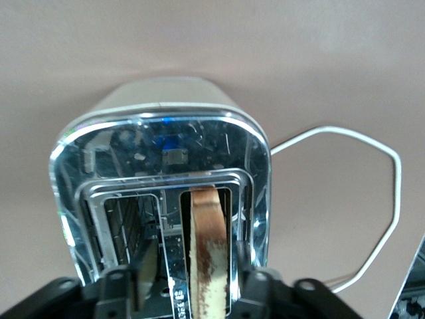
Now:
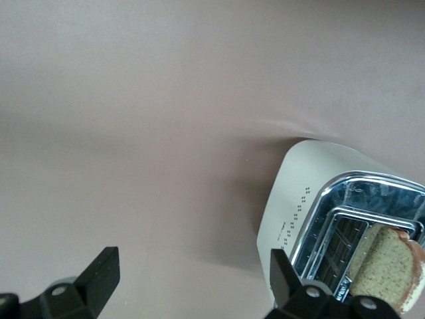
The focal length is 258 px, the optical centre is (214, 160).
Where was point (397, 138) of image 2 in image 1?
[259, 45]
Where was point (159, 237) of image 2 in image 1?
[11, 264]
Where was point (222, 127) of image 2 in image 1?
[4, 101]
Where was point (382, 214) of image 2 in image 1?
[168, 176]
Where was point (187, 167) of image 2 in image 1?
out of view
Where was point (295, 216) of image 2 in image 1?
hidden
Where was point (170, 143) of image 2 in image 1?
out of view
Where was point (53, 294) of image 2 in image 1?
on the gripper
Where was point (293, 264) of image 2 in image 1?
[82, 284]
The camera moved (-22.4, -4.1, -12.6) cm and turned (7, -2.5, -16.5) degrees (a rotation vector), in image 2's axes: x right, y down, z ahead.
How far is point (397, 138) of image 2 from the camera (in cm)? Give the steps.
Same point in image 1: (259, 45)
Lens distortion: small
Corrected for the turn = (259, 45) rotated by (-7, 2.5, 16.5) degrees = (294, 98)
Shift in x = 294 − 397 = -103 px
Pixels from centre = 294 − 214 = 80 px
Depth = (focal length × move right − pixels from centre × move ahead) / shift = (258 × (-22.4) − 80 × (-12.6)) / (-103) = (-5779.2 − (-1008)) / (-103) = -4771.2 / (-103) = 46.3 cm
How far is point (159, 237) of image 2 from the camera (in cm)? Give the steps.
Same point in image 1: (11, 264)
Lens distortion: small
Corrected for the turn = (11, 264) rotated by (-7, 2.5, 16.5) degrees = (-5, 235)
Shift in x = -5 − 159 = -164 px
Pixels from centre = -5 − 214 = -219 px
Depth = (focal length × move right − pixels from centre × move ahead) / shift = (258 × (-22.4) − (-219) × (-12.6)) / (-164) = (-5779.2 − 2759.4) / (-164) = -8538.6 / (-164) = 52.1 cm
